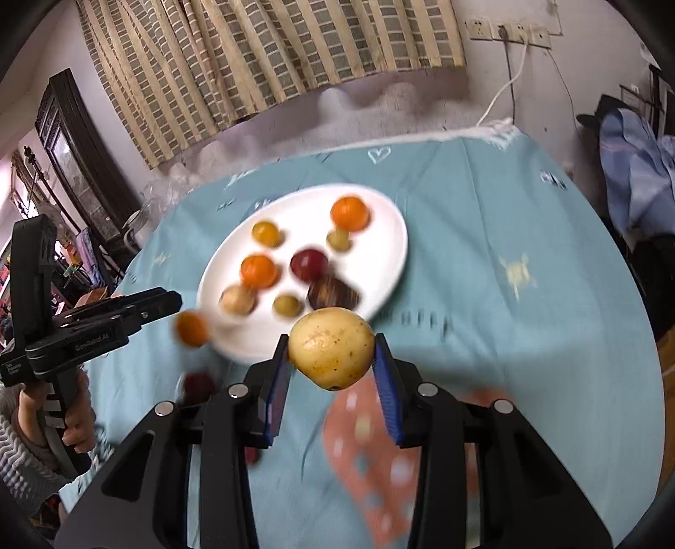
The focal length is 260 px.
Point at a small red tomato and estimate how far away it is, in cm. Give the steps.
Position in the image: (308, 264)
Edges: (292, 273), (326, 256)
Apparent span = sqrt((326 - 292)^2 + (273 - 256)^2) = 38 px
Real span ≈ 3.8 cm
Distance = focal length * real span / apparent span = 260 * 3.8 / 38 = 26.0 cm
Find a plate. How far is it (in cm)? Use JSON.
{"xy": [371, 267], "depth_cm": 26.6}
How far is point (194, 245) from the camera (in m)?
0.435
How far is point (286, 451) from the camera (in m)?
0.174
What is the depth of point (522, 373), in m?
0.146
